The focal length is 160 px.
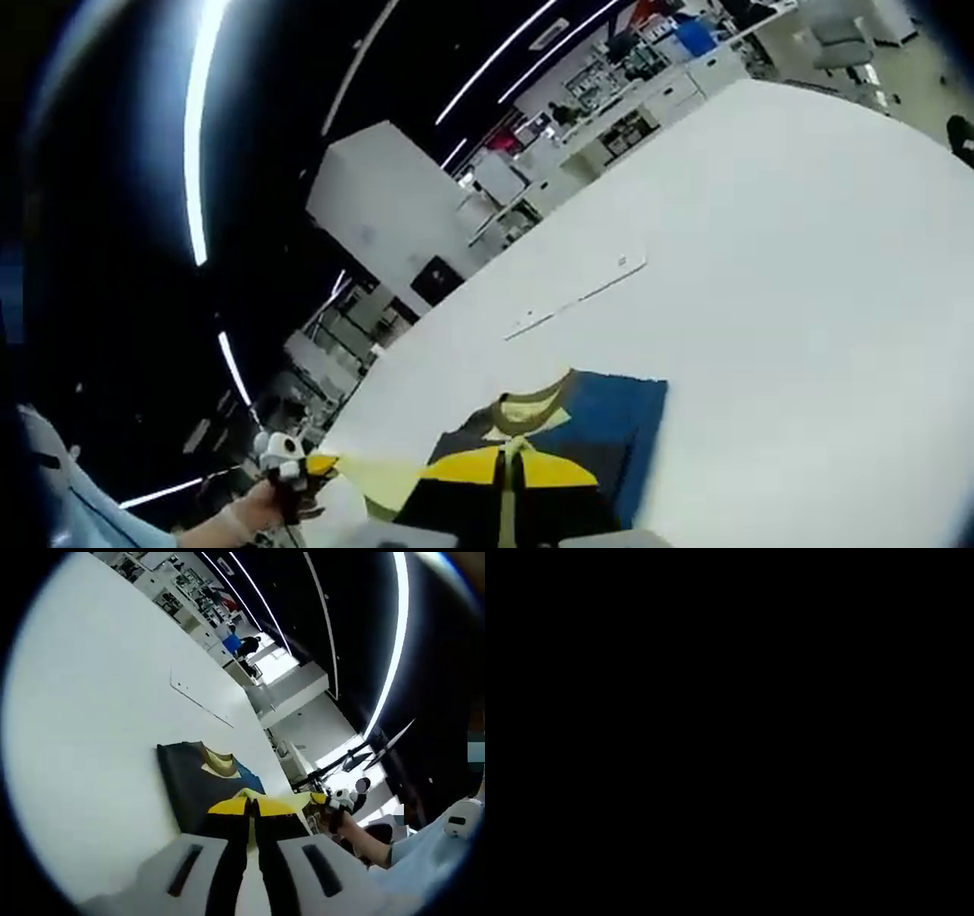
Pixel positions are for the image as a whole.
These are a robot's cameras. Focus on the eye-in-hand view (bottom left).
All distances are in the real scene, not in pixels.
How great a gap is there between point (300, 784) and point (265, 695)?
85.62 inches

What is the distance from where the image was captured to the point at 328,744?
445.1 cm

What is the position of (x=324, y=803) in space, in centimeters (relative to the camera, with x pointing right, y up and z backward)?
(20.3, -20.0, -36.9)

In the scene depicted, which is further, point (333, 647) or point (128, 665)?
point (333, 647)

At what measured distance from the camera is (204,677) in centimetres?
60.7

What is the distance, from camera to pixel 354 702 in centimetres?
372.4

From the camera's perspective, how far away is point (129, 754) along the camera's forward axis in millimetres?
170

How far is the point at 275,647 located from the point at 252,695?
162.09 inches

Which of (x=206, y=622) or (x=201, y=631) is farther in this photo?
(x=206, y=622)

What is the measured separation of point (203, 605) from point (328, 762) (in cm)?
639.6

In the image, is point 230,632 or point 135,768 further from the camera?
point 230,632

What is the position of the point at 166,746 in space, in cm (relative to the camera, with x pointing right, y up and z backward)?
(-13.7, -2.8, -23.4)

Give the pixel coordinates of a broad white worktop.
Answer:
[91,727]

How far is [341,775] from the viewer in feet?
12.744

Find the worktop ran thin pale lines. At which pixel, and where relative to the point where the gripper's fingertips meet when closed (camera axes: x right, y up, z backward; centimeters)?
[199, 695], offset (-15.9, 16.1, -35.2)

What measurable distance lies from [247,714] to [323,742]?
431.4cm

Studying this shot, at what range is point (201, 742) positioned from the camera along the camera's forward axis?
0.340 metres

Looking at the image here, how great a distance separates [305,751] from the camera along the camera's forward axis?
184.62 inches

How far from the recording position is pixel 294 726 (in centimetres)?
510.5
